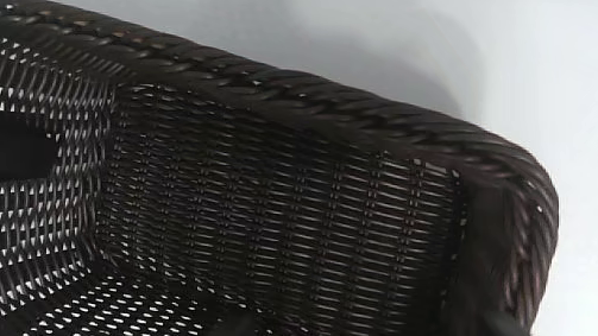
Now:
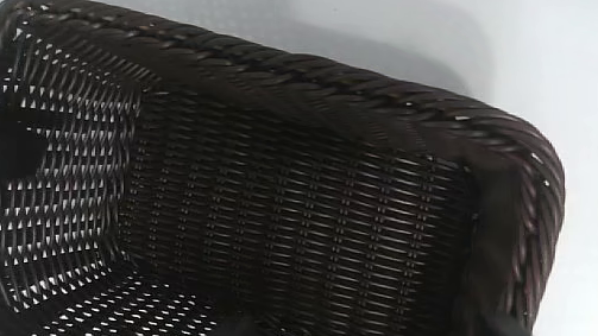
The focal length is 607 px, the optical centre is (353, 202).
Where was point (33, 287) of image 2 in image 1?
[10, 293]
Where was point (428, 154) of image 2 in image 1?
[416, 159]
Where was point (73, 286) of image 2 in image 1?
[51, 290]
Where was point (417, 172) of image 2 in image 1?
[405, 176]
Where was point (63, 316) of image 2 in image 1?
[42, 322]
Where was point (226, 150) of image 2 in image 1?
[207, 148]
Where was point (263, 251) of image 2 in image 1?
[247, 252]
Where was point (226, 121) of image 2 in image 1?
[207, 118]
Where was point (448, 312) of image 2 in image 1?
[436, 314]
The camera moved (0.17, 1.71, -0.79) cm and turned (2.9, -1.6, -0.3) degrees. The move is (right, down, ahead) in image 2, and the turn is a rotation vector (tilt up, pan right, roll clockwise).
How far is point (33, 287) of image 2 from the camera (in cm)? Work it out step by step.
Same point in image 1: (10, 293)
Lens distortion: small
Corrected for the turn = (10, 293) rotated by (-2.9, 1.6, 0.3) degrees = (29, 321)
Disparity in y = 321 - 287 = 34 px
Pixels from centre = 321 - 202 = 119 px
Depth = (focal length * move down - pixels from centre * move ahead) / disparity = (607 * 1.71 - 119 * (-0.79)) / 34 = (1037.97 - (-94.01)) / 34 = 1131.98 / 34 = 33.3 cm
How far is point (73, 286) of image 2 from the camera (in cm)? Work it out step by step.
Same point in image 1: (51, 290)
Lens distortion: small
Corrected for the turn = (51, 290) rotated by (-2.9, 1.6, 0.3) degrees = (69, 319)
Disparity in y = 319 - 286 = 33 px
Pixels from centre = 319 - 202 = 117 px
Depth = (focal length * move down - pixels from centre * move ahead) / disparity = (607 * 1.71 - 117 * (-0.79)) / 33 = (1037.97 - (-92.43)) / 33 = 1130.4 / 33 = 34.3 cm
